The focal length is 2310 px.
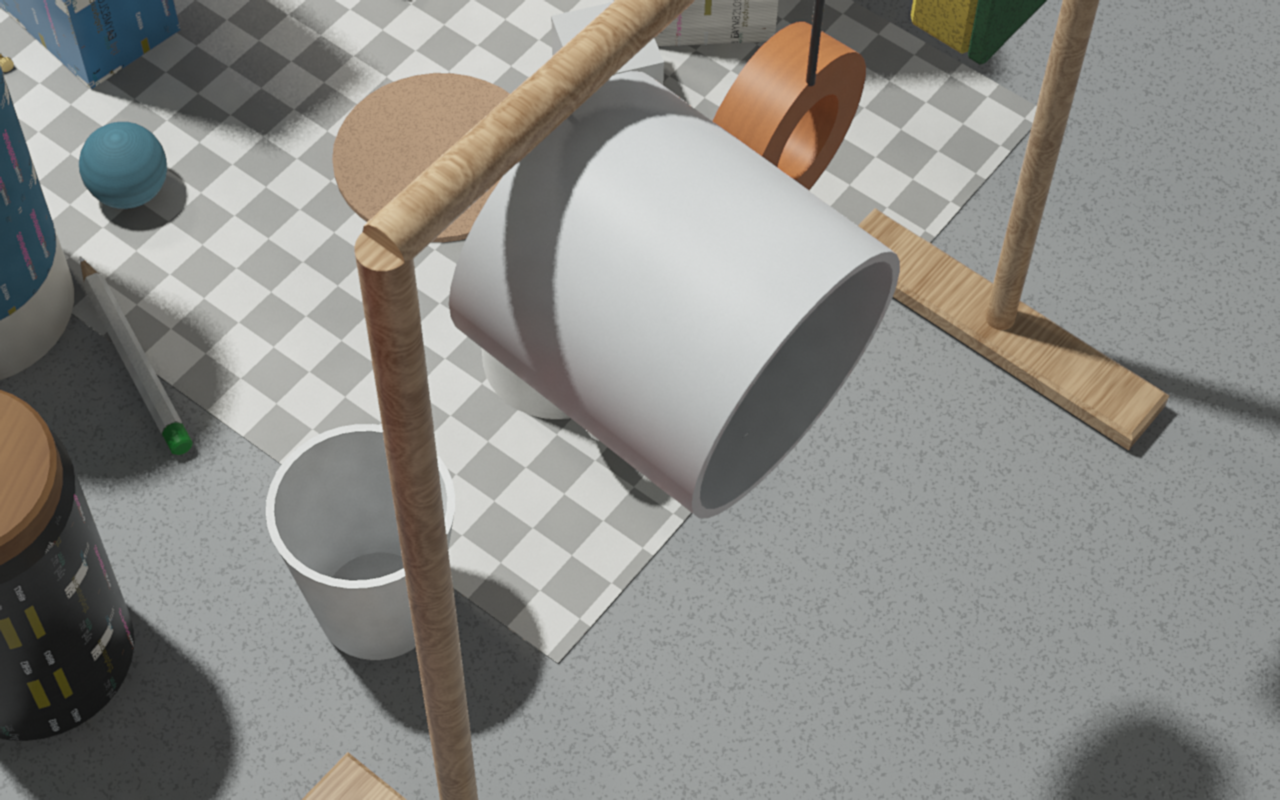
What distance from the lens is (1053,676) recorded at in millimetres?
949

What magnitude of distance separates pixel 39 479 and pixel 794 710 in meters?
0.317

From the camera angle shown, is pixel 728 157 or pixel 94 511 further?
pixel 94 511

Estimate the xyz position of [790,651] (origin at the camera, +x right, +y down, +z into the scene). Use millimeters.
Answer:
(62, 104, 953)

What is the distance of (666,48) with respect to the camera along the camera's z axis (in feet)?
3.694

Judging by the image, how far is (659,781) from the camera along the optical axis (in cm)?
92.2

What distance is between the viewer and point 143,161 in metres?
1.043

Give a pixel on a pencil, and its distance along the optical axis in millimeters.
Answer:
[135,360], 1013 millimeters

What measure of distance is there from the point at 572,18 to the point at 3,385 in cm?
30.9

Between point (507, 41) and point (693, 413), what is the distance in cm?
61.9

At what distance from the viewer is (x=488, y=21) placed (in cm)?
113.4

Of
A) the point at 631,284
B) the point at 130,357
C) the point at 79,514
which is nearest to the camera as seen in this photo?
the point at 631,284

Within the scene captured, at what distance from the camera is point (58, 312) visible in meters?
1.021

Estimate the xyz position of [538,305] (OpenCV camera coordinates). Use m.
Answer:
(-0.024, -0.023, 0.554)

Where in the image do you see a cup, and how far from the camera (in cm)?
[347, 539], 95.7 cm

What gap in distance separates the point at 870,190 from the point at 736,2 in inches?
4.45

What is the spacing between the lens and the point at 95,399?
3.330 ft

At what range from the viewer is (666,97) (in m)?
0.573

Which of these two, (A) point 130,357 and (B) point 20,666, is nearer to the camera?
(B) point 20,666
